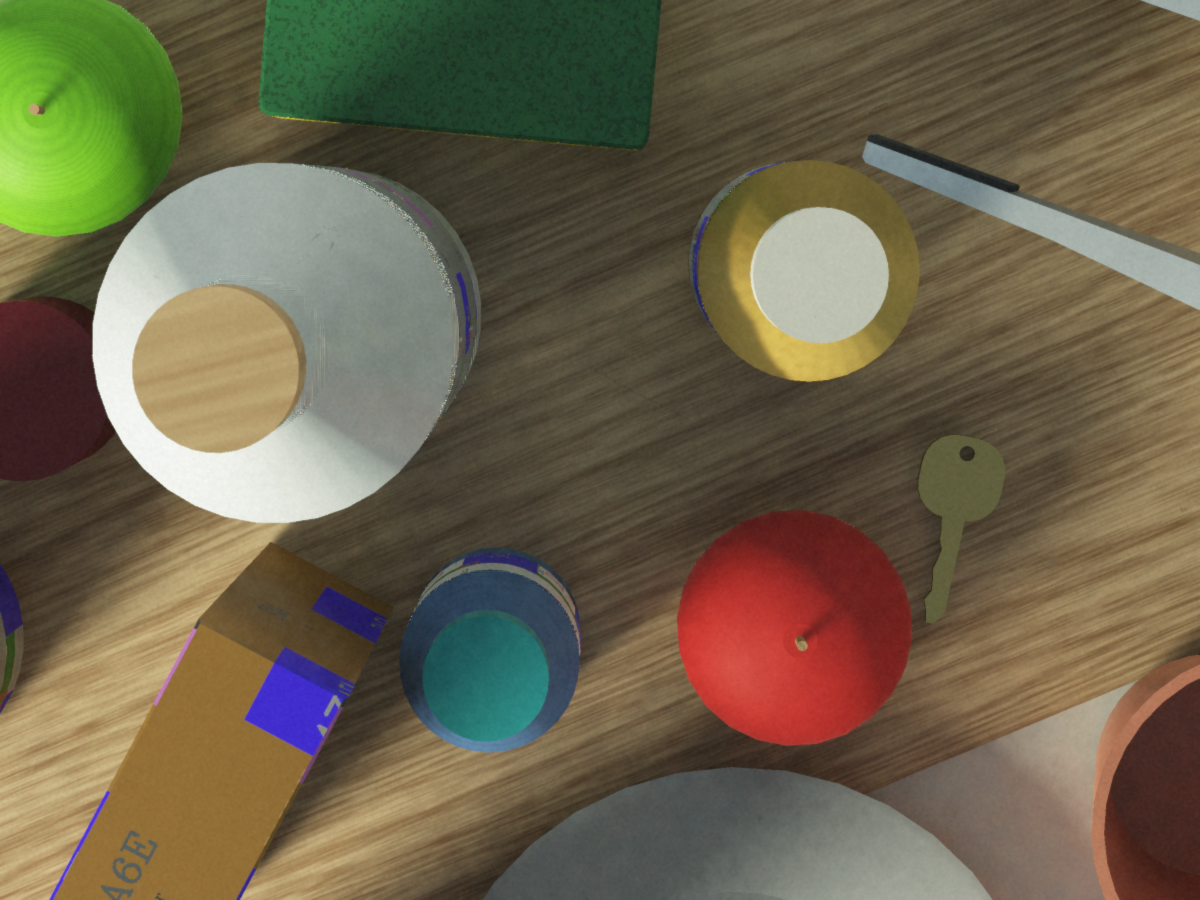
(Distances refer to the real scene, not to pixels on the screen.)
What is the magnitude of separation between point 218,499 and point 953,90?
27.5 cm

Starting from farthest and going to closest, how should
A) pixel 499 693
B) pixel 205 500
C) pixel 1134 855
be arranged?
pixel 1134 855
pixel 499 693
pixel 205 500

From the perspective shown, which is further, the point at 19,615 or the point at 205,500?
the point at 19,615

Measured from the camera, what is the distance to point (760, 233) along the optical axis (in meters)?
0.826

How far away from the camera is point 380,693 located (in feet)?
3.155

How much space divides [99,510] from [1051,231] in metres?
0.279

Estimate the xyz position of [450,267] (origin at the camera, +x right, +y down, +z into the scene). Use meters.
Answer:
(-0.034, -0.041, 0.828)

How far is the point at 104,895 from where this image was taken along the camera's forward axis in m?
0.790

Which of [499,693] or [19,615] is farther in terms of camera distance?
[19,615]

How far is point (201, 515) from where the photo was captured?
3.144 feet

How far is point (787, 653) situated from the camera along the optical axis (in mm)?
905

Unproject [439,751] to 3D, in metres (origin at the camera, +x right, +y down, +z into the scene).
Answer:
(-0.042, 0.079, 0.963)

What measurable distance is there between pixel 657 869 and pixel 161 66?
24.4cm

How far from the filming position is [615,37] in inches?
35.96

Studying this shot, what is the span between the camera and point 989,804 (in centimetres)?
96.6

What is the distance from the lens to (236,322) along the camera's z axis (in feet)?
2.145

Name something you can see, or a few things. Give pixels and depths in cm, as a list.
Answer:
- key [956,502]: 95.5 cm

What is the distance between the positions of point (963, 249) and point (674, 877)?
0.594 ft
